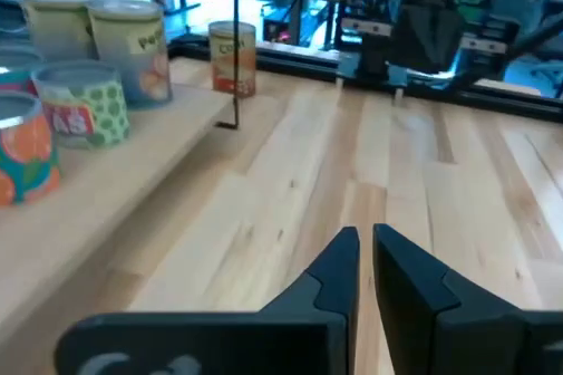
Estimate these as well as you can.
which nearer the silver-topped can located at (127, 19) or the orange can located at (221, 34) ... the silver-topped can
